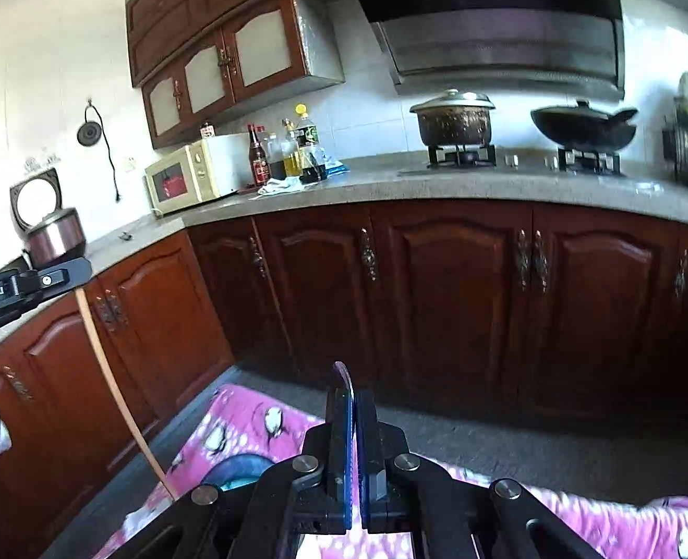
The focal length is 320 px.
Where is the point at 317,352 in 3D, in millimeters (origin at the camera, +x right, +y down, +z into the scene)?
(-95, 263, 1144)

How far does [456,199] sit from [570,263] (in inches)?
12.16

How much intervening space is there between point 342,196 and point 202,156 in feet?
2.678

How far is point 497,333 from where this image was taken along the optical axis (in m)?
0.783

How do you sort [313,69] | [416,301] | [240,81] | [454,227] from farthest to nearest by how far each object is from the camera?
[240,81] → [313,69] → [416,301] → [454,227]

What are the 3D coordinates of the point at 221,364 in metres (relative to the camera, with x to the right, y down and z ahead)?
(-0.572, 0.385, 1.382)

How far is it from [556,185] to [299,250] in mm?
726

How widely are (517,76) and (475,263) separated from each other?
76.7cm

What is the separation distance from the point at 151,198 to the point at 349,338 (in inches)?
52.88

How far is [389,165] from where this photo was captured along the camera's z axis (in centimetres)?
109.1

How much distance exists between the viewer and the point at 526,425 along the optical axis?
0.848 metres

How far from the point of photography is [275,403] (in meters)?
0.445

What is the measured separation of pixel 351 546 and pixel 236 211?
98.5cm

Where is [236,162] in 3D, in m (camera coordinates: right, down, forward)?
(-0.501, -0.560, 1.386)

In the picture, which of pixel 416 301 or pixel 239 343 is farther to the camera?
pixel 239 343

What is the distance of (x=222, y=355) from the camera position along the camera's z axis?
1392 millimetres

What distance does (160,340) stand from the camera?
109.5 cm

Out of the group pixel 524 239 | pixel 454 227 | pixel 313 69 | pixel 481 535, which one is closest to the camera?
pixel 481 535

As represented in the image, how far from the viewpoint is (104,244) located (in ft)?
3.854

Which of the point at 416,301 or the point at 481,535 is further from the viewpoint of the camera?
the point at 416,301

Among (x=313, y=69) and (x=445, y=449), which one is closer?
(x=445, y=449)

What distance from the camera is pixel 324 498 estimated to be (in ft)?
0.216

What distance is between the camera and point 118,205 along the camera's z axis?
1344 mm
